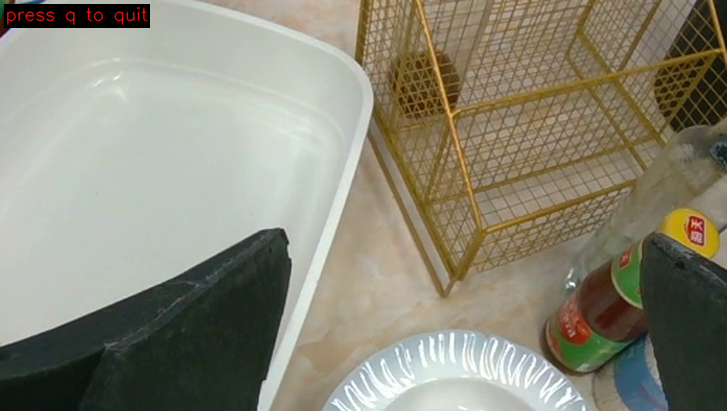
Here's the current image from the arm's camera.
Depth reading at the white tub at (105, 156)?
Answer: Around 530 millimeters
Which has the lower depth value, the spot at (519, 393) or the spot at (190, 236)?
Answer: The spot at (519, 393)
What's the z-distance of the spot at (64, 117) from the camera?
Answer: Around 538 millimeters
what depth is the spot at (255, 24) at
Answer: Around 518 millimeters
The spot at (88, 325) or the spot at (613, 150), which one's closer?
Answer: The spot at (88, 325)
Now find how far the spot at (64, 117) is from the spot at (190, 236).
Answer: Around 152 millimeters
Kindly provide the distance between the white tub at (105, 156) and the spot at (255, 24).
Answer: Around 161 millimeters
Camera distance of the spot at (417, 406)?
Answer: Around 428 millimeters
